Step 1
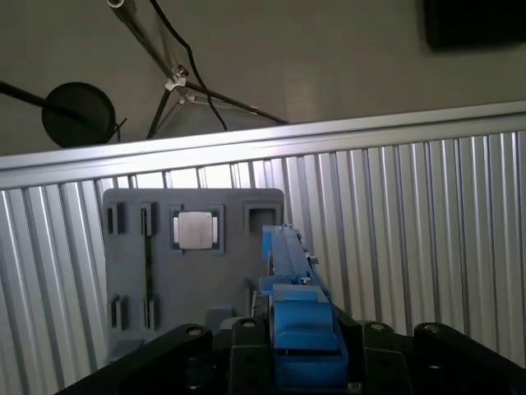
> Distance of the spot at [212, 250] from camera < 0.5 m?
yes
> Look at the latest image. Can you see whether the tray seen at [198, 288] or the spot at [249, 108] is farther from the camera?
spot at [249, 108]
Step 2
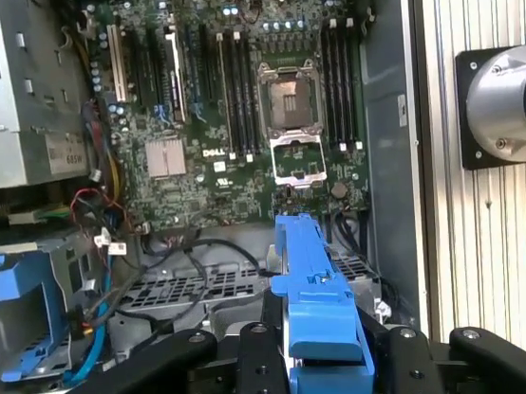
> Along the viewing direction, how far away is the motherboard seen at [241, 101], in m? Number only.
0.46
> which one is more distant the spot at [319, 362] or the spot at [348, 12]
spot at [348, 12]
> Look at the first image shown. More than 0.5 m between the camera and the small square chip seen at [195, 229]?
no
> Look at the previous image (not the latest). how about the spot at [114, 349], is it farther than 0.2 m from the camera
yes
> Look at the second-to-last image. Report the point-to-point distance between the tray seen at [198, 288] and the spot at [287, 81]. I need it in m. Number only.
1.00
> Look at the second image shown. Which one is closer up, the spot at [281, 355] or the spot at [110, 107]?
spot at [281, 355]
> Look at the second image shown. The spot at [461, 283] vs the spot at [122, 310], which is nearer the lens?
spot at [122, 310]
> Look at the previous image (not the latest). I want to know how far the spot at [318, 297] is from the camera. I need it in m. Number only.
0.12
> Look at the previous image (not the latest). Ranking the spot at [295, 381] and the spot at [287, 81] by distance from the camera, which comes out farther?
spot at [287, 81]
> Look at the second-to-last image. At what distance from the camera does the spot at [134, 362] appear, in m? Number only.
0.09
